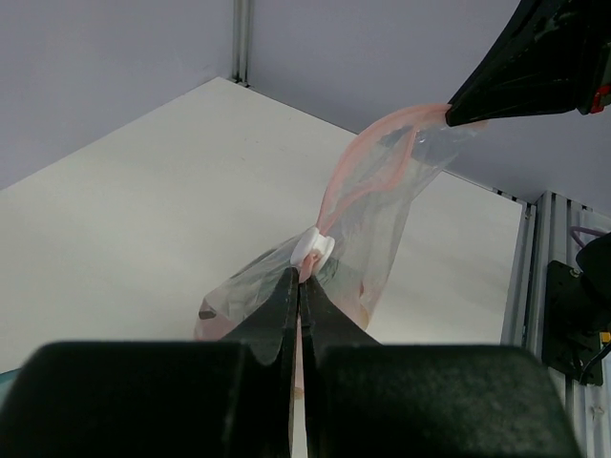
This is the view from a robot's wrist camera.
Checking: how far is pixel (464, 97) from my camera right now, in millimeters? 263
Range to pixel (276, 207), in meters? 0.593
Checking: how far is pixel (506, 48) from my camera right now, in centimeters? 24.3
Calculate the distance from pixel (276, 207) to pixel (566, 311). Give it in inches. 17.3
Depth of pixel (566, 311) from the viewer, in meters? 0.505
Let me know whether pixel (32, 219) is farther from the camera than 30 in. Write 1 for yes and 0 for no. 0
